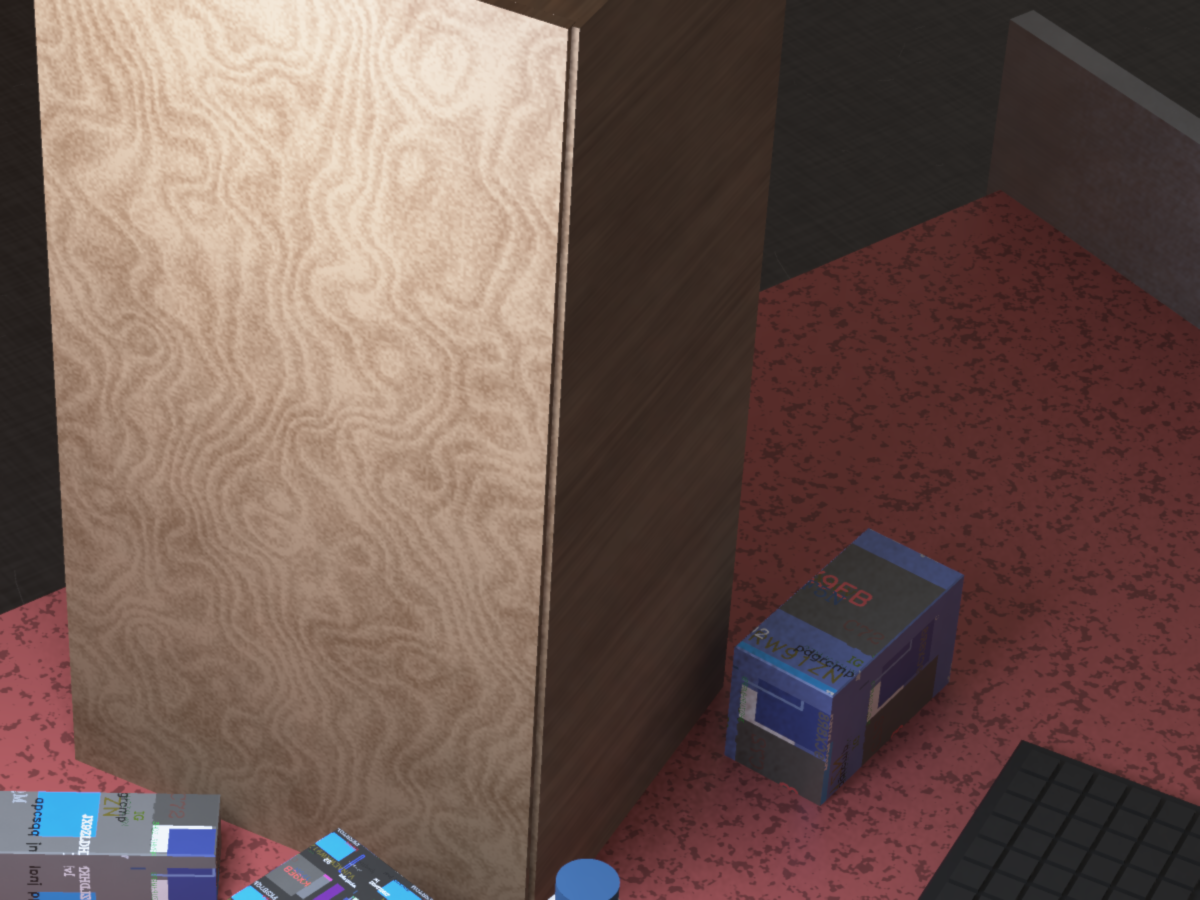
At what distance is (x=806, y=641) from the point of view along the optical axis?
1939 millimetres

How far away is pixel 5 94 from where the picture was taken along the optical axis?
3559mm

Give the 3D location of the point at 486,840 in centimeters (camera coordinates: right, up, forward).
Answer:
(-5.6, -19.2, 183.8)

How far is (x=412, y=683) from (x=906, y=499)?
45.7 cm

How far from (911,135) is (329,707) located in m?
1.843

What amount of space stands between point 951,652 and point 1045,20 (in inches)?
20.07

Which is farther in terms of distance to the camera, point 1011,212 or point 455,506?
point 1011,212

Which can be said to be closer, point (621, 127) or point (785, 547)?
point (621, 127)

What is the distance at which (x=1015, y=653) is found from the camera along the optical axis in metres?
2.059

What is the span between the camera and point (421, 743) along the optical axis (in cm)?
182.1

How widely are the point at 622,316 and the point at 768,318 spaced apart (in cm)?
60.6

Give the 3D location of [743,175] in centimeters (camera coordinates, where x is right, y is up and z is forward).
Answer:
(6.9, 13.1, 178.2)

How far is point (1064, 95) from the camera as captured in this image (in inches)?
91.75

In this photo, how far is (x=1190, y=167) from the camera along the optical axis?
2.259 meters

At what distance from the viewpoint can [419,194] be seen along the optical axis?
1.624 m

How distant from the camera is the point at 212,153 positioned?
5.475ft

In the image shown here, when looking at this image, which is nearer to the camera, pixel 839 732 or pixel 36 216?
pixel 839 732
